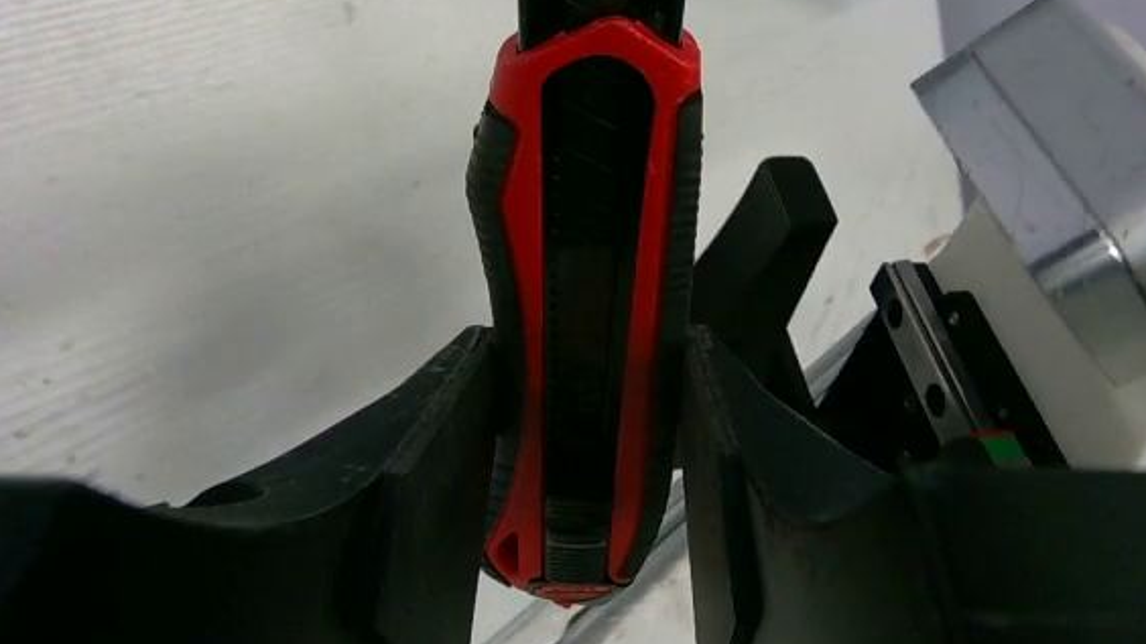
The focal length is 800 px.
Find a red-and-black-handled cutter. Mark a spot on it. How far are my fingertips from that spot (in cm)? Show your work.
Where the fingertips would meet: pixel (585, 344), depth ≈ 14.9 cm
Red-and-black-handled cutter: pixel (586, 153), depth ≈ 11.2 cm
Forward = object depth − fingertip depth = 11.2 − 14.9 = -3.7 cm
Right of the fingertips ≈ 0.2 cm
Down from the fingertips ≈ -3.1 cm
Distance = √(forward² + right² + down²) = √((-3.7)² + 0.2² + (-3.1)²) = 4.8 cm
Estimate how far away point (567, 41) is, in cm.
10.4
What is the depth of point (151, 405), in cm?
25.0
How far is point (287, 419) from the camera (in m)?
0.281
